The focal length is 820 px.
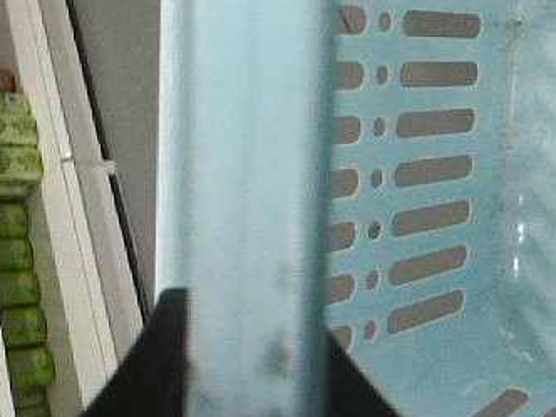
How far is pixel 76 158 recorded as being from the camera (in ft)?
6.877

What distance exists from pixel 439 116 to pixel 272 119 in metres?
0.220

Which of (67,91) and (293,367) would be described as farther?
(67,91)

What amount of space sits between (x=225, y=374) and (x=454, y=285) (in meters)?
0.243

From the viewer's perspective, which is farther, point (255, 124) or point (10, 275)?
point (10, 275)

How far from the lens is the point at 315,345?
0.295 feet

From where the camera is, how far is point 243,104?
90 mm

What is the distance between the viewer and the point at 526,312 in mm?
330

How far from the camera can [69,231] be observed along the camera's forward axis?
2.037 metres

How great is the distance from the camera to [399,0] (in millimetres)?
274

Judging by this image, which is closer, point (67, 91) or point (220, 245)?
point (220, 245)

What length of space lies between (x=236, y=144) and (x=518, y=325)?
0.265 metres

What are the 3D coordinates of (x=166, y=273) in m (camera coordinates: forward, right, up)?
(0.189, -0.025, -0.015)

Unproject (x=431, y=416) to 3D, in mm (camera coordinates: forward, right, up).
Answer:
(297, 52, -71)

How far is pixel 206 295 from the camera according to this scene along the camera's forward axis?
9.0cm

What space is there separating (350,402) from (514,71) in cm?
25.5

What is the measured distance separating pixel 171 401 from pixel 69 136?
2.096 meters

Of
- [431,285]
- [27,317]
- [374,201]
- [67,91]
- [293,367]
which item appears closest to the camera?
[293,367]

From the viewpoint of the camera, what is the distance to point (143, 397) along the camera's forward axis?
92 millimetres

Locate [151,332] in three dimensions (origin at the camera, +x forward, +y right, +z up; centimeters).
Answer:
(10.5, -1.6, -1.5)

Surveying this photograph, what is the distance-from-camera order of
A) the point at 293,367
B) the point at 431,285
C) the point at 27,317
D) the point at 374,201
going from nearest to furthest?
the point at 293,367 < the point at 374,201 < the point at 431,285 < the point at 27,317

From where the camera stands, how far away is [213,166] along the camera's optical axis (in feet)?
0.296

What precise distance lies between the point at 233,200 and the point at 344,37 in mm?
207
